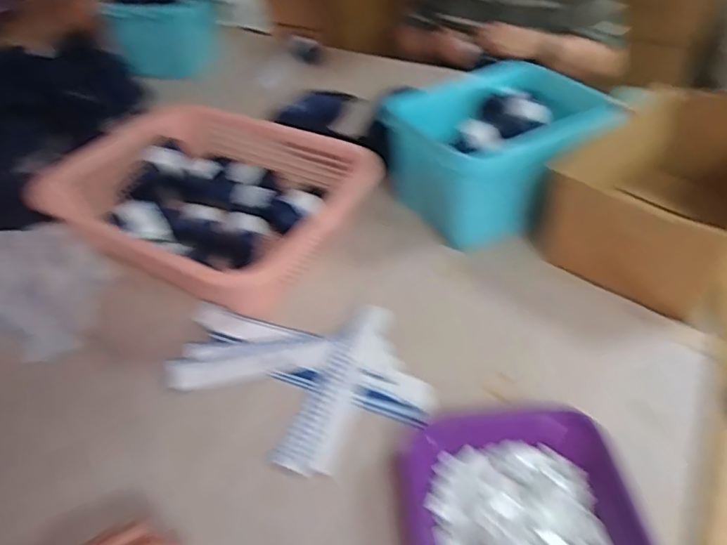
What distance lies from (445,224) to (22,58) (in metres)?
0.887

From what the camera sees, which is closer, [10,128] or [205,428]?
[205,428]

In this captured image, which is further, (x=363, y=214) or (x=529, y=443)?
(x=363, y=214)

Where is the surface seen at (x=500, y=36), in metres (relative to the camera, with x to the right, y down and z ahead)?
(0.338, -0.585, 1.295)

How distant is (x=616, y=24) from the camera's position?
1262 mm

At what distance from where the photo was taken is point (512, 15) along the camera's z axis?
1.324 meters

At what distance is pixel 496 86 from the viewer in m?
0.799

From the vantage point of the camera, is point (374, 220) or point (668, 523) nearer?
point (668, 523)

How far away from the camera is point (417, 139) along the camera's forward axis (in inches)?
27.78

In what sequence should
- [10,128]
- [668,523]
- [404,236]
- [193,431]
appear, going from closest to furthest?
[668,523] → [193,431] → [404,236] → [10,128]

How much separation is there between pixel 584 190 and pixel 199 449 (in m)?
0.524

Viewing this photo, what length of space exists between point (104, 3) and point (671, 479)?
1.326 m

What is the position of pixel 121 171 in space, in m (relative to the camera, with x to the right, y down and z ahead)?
(-0.362, -0.151, 0.782)

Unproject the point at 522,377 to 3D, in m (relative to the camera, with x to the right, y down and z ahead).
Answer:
(0.172, 0.114, 0.569)

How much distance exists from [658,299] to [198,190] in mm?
635

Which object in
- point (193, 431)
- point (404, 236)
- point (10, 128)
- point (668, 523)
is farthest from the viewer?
point (10, 128)

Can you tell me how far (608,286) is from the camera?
2.197 feet

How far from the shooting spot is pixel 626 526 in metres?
0.447

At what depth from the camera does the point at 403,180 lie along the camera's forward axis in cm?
76.2

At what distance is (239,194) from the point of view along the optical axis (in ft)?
2.520

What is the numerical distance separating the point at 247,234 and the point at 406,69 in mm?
768

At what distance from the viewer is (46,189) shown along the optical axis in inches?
27.10

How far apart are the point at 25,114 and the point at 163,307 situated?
23.42 inches
